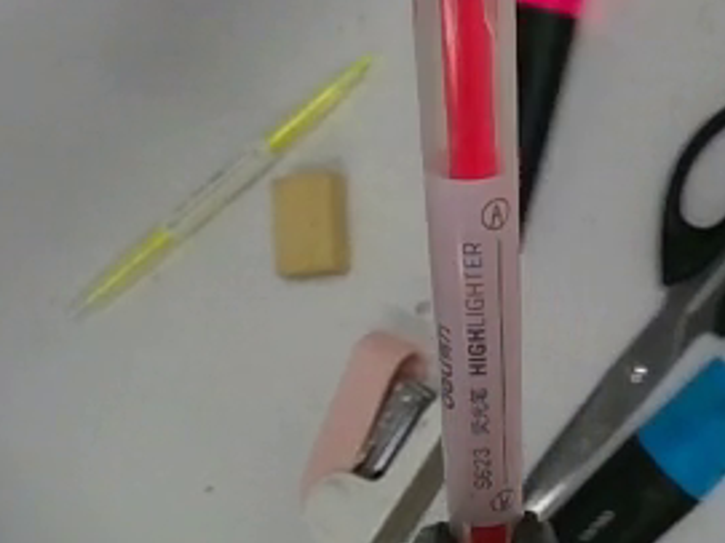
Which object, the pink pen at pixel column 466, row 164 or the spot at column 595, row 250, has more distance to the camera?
The spot at column 595, row 250
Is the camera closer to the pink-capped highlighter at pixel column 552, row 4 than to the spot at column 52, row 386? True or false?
True
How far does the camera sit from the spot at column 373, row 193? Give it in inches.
Approximately 13.9 in
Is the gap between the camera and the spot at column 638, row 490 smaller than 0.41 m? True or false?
True
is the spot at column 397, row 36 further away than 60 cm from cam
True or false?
False
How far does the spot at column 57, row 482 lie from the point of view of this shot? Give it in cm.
Approximately 40.5 cm
